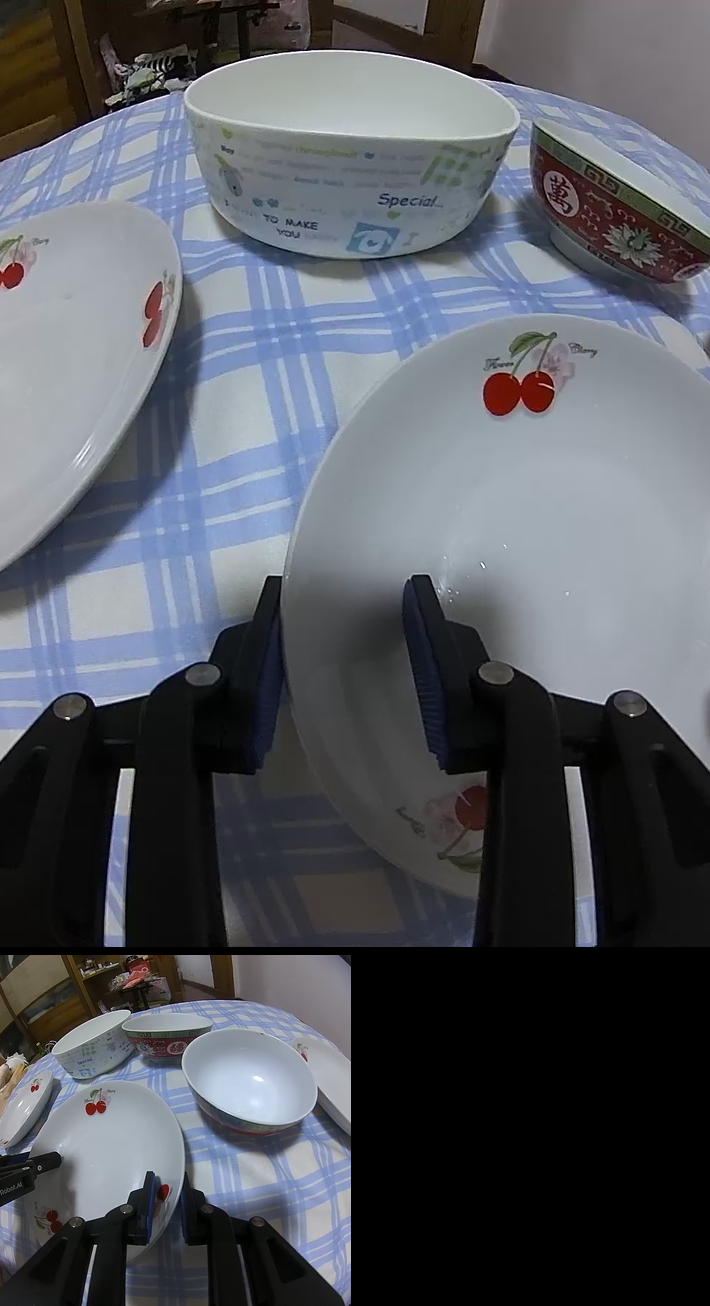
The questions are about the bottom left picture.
- the checked cloth seen at (288, 1198) camera distance: 98 mm.
- lens-to-pixel (61, 1178) distance: 146 mm.
- pixel (238, 1027) camera range: 223 mm.
- distance from camera to pixel (233, 1247): 51 mm.
